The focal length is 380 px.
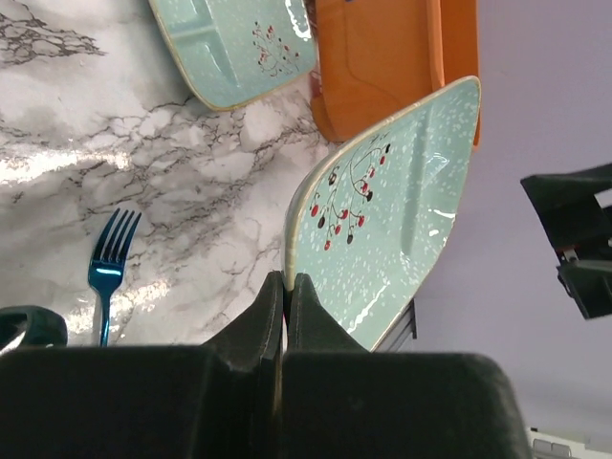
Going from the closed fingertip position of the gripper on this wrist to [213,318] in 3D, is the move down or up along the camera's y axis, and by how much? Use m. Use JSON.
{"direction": "down", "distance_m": 0.058}

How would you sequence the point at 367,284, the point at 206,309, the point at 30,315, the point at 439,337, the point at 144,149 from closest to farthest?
1. the point at 30,315
2. the point at 367,284
3. the point at 144,149
4. the point at 206,309
5. the point at 439,337

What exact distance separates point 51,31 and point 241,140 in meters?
0.172

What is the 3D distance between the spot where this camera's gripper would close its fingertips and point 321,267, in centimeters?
3.0

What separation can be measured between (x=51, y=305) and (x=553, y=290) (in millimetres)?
746

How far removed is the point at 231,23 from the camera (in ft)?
1.150

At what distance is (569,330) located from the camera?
66.9 cm

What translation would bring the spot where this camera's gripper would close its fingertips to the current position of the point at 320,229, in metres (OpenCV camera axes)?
(0.012, -0.021, 0.015)

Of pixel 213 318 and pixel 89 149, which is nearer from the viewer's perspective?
pixel 89 149

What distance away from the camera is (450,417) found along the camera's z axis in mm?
30

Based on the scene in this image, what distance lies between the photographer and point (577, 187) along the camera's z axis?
334 mm

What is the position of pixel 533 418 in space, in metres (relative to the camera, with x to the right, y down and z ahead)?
(0.446, 0.366, 0.736)

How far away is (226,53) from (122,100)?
11.9 centimetres

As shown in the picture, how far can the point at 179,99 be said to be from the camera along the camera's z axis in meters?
0.307

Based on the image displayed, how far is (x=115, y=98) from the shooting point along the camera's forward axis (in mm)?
260

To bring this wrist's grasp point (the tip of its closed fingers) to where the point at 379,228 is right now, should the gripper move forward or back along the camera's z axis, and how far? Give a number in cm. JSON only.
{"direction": "forward", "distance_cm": 7.3}

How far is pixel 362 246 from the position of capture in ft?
0.691

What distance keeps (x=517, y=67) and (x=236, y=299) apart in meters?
0.608

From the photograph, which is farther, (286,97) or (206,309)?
(286,97)

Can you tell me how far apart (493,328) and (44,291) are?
2.463 ft

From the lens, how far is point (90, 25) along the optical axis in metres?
0.245

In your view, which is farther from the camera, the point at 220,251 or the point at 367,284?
the point at 220,251

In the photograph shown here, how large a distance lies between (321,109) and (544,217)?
0.918ft

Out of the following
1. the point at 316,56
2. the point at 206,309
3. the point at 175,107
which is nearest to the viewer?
the point at 175,107

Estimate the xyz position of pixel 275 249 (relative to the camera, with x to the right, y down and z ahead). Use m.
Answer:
(-0.036, 0.017, 0.415)

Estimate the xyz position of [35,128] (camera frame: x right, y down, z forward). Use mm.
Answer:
(-161, -62, 219)

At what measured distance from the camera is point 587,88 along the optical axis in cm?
58.7
